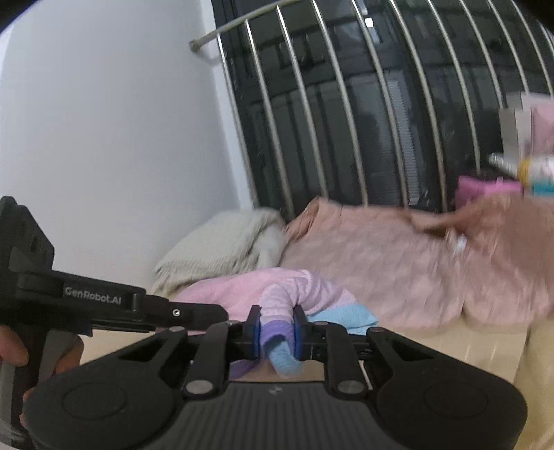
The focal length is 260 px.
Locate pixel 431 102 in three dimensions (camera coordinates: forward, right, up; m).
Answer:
(0.578, 0.463, 0.445)

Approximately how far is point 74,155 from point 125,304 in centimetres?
52.6

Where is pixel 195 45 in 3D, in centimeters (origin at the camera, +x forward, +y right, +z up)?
(76.8, -33.9, 84.4)

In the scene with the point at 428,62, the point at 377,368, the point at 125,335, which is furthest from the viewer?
the point at 428,62

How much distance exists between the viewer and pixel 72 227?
1.500 ft

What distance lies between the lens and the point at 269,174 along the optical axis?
96.0 cm

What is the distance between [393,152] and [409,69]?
0.315 m

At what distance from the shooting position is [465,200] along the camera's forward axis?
0.556 meters

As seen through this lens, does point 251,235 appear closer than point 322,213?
Yes

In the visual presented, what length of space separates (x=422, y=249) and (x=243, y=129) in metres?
0.767

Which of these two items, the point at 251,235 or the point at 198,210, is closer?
the point at 251,235

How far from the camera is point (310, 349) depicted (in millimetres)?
96

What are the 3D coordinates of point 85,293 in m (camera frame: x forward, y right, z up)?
(0.156, -0.148, -0.033)

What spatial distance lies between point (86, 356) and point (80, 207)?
34.2 cm

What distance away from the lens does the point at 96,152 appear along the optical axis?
50.0cm

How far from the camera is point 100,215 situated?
0.529 metres

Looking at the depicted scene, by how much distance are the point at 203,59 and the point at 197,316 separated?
43.15 inches

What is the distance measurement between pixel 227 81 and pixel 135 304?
3.247 ft

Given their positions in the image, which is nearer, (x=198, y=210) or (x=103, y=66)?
(x=103, y=66)

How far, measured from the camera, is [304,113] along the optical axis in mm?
808

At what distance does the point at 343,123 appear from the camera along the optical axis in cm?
76.3

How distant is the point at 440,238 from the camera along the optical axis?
0.531m

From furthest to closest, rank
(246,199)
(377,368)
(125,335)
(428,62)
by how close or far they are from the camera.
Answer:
(246,199)
(428,62)
(125,335)
(377,368)
